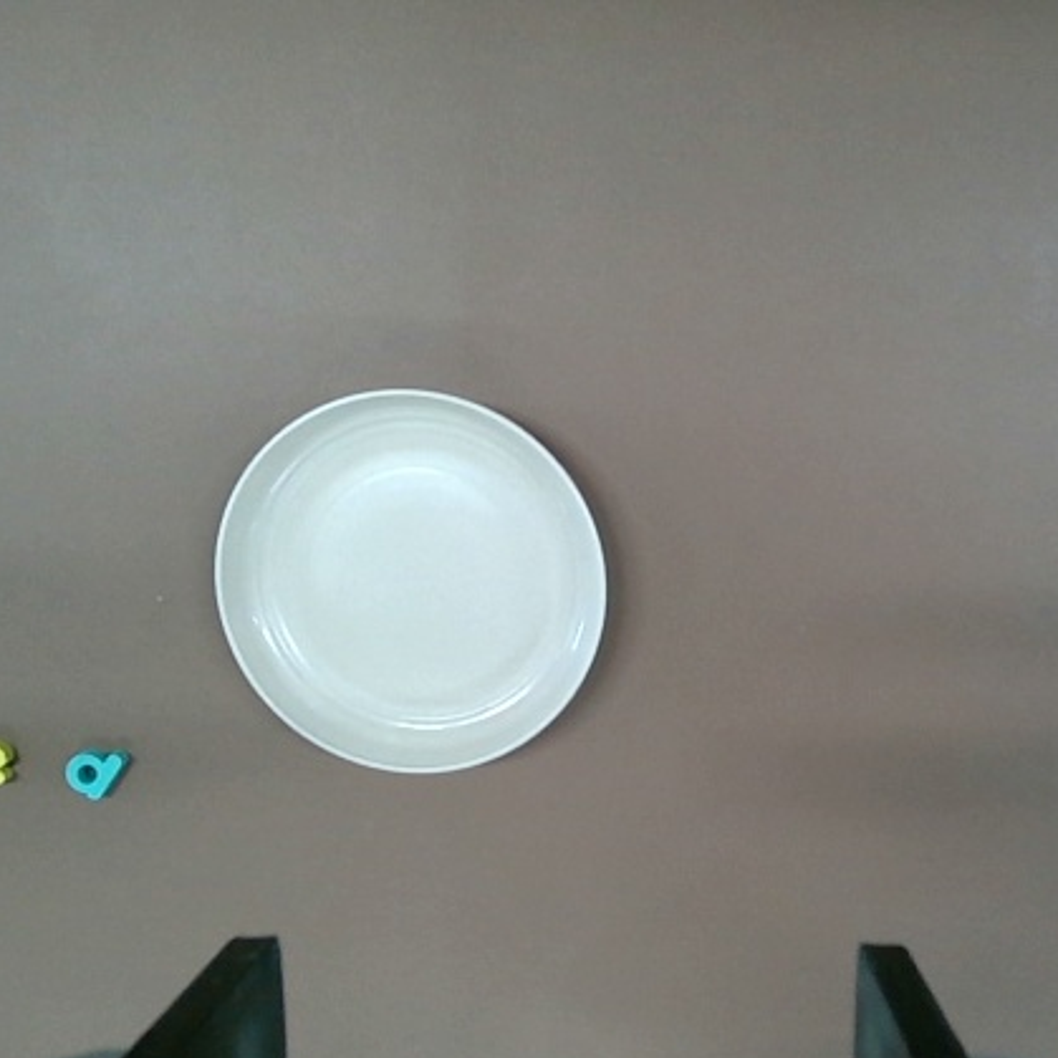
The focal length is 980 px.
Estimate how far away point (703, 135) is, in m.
0.469
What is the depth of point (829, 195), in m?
0.474
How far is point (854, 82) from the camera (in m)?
0.463
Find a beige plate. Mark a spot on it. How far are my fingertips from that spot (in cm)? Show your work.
Where the fingertips would meet: at (578, 965), depth ≈ 16.4 cm
Beige plate: at (412, 582), depth ≈ 51.4 cm
Forward = object depth − fingertip depth = 51.4 − 16.4 = 35.0 cm
Right of the fingertips ≈ -11.0 cm
Down from the fingertips ≈ -7.4 cm
Straight-line distance = √(forward² + right² + down²) = √(35.0² + (-11.0)² + (-7.4)²) = 37.4 cm
